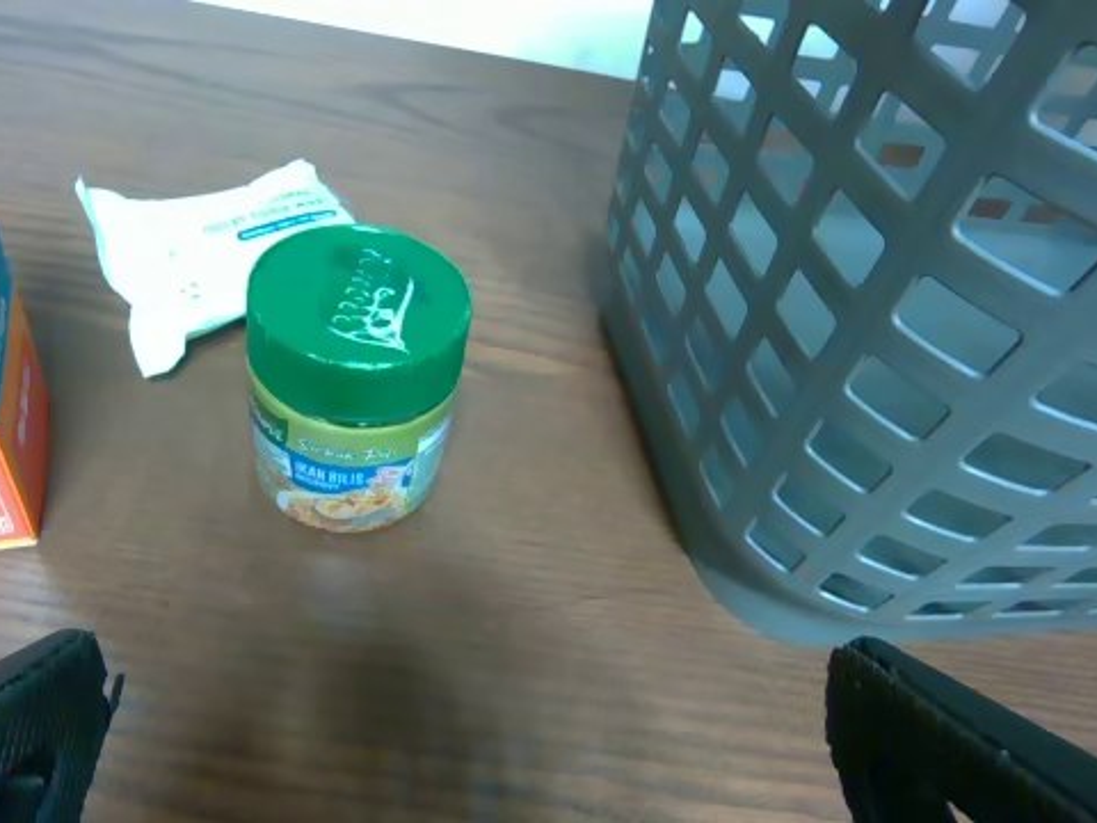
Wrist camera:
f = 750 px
Which has fewer pixel columns between it and the image's right edge: the white packet at <179, 248> or the green-lidded jar?
[A] the green-lidded jar
[B] the white packet
-> A
If I put my fingers on the right side of the green-lidded jar, from the camera's view, are they between the green-lidded jar and the white packet at <179, 248>?
[A] yes
[B] no
-> B
